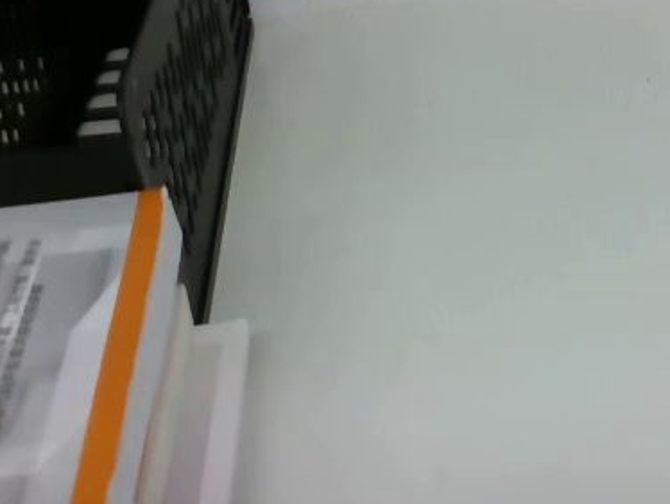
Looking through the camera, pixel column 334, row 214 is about 43.6 centimetres away.
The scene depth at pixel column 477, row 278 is 39.2 centimetres.
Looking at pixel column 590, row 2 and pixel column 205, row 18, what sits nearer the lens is pixel column 205, row 18.
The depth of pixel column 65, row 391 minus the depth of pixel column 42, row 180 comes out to -5.3 centimetres.
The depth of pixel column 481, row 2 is 56.6 centimetres.
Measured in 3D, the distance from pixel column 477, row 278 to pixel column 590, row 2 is 22.3 centimetres.
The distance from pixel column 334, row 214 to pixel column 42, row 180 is 13.8 centimetres.
